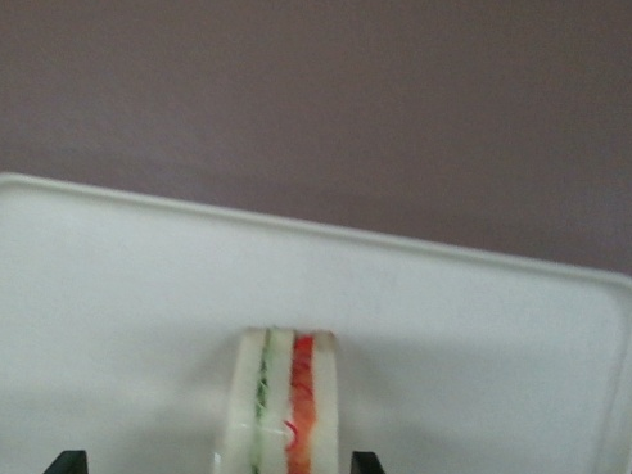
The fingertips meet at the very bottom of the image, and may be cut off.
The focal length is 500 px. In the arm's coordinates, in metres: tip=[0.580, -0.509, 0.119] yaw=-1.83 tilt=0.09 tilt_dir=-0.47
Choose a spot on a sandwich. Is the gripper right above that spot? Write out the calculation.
Sandwich: pixel (276, 472)
Going straight down, the gripper lands at: (230, 408)
Offset right in the picture ≈ 0.020 m
Offset up in the picture ≈ -0.021 m
Picture right, in the arm's axes = (cos(yaw), sin(yaw)) = (cos(-1.83), sin(-1.83)) = (-0.256, -0.967)
Picture up, in the arm's axes = (-sin(yaw), cos(yaw)) = (0.967, -0.256)
Move = offset right × picture right + offset up × picture up = 0.020 × (-0.256, -0.967) + (-0.021) × (0.967, -0.256) = (-0.025, -0.014) m
Goal = tip + move = (0.580, -0.509) + (-0.025, -0.014) = (0.555, -0.523) m
Length of the move = √((-0.025)² + (-0.014)²) = 0.029 m
Lined up (within 0.02 m)? 0.029 ≥ 0.02, so no
